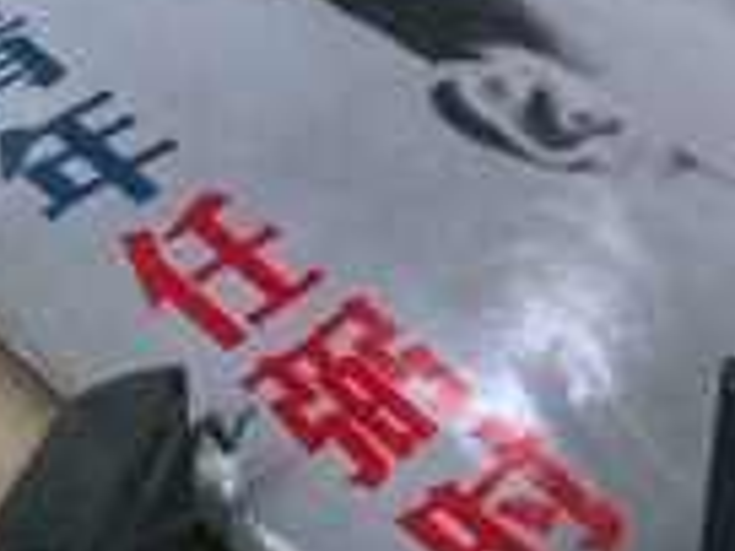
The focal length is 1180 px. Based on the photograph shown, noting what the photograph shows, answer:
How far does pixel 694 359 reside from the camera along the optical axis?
0.11 metres

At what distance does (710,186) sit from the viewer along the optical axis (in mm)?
126

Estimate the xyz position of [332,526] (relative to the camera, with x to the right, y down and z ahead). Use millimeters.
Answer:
(-3, 23, 107)

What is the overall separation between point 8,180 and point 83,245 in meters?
0.01

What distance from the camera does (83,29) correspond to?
141 millimetres

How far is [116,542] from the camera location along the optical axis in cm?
7.1

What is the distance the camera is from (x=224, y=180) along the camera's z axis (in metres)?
0.13

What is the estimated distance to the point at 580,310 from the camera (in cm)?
11.1

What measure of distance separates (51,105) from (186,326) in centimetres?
3.3

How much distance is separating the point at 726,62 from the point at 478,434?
63mm

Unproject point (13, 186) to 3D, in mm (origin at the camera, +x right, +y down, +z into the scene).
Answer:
(-38, -9, 124)

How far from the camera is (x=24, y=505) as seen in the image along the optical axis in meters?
0.07

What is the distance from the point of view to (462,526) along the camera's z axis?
0.11 metres

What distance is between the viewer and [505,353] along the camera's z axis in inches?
4.73

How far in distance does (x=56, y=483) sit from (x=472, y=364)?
53mm

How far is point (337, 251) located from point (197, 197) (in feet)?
0.05

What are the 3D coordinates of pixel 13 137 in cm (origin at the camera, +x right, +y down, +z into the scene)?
(-3.9, -1.5, 12.9)

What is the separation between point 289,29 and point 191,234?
3.4cm
